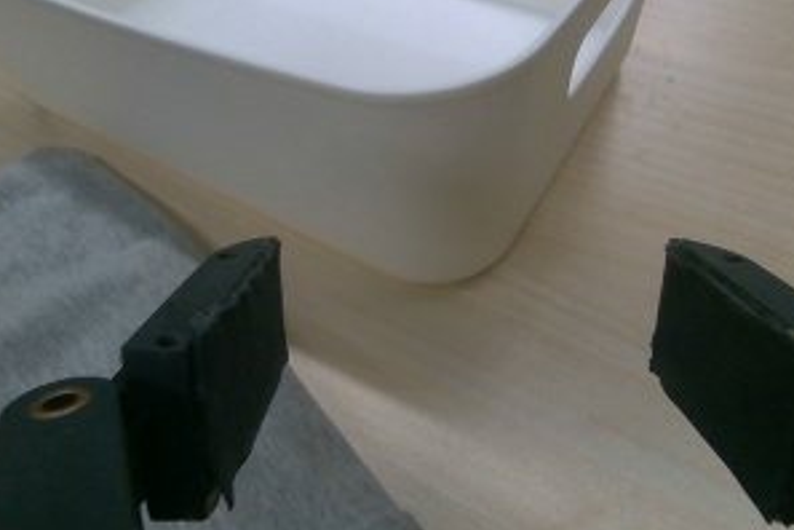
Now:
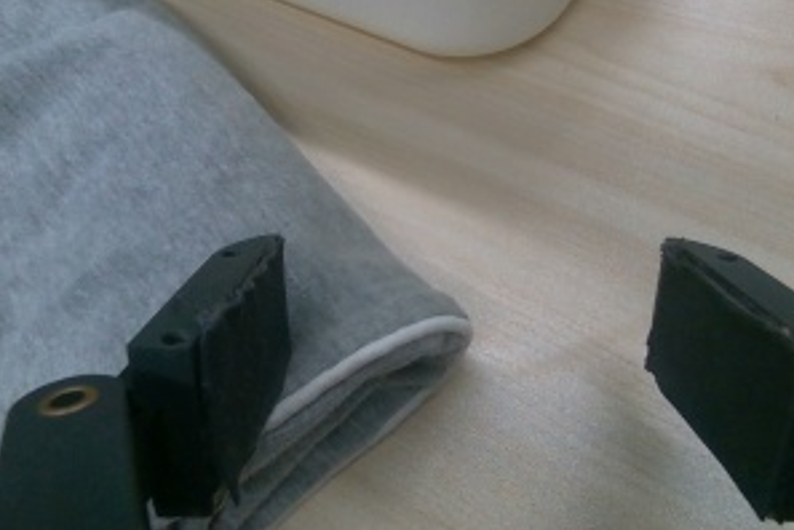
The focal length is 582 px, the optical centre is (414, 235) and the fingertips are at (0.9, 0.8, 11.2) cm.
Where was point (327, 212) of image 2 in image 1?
[314, 434]
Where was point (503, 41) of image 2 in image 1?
[464, 270]
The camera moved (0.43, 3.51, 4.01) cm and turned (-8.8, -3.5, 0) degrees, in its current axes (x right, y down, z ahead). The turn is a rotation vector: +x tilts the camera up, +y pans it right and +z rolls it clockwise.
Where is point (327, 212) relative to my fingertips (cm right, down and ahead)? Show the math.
Match in image 1: (314, 434)
Lens distortion: small
Corrected for the turn = (314, 434) rotated by (8.8, 3.5, 0) degrees = (353, 337)
Parallax in y = 337 - 212 = 125 px
Pixels from centre = 337 - 235 = 102 px
Depth = (focal length · move down - pixels from centre · move ahead) / parallax = (582 · 3.51 - 102 · 4.01) / 125 = (2042.82 - 409.02) / 125 = 1633.8 / 125 = 13.1 cm
Right of the camera = (x - centre x) · depth / focal length = (327 - 414) · 13.1 / 582 = -2.0 cm
Down from the camera = (y - centre y) · depth / focal length = (212 - 235) · 13.1 / 582 = -0.5 cm
Offset = (right, down, depth) - fingertips = (-2.0, -0.5, 13.1) - (0.9, 0.8, 11.2) = (-2.9, -1.3, 1.9) cm
If I closed now, would that point be between the fingertips? no
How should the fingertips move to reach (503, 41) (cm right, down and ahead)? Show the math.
Match in image 1: (464, 270)
Lens distortion: small
Corrected for the turn = (464, 270) rotated by (8.8, 3.5, 0) degrees = (500, 180)
Parallax in y = 180 - 41 = 139 px
Pixels from centre = 180 - 235 = -55 px
Depth = (focal length · move down - pixels from centre · move ahead) / parallax = (582 · 3.51 - (-55) · 4.01) / 139 = (2042.82 - (-220.55)) / 139 = 2263.37 / 139 = 16.3 cm
Right of the camera = (x - centre x) · depth / focal length = (503 - 414) · 16.3 / 582 = 2.5 cm
Down from the camera = (y - centre y) · depth / focal length = (41 - 235) · 16.3 / 582 = -5.4 cm
Offset = (right, down, depth) - fingertips = (2.5, -5.4, 16.3) - (0.9, 0.8, 11.2) = (1.6, -6.2, 5.1) cm
If I closed now, would that point be between the fingertips? no
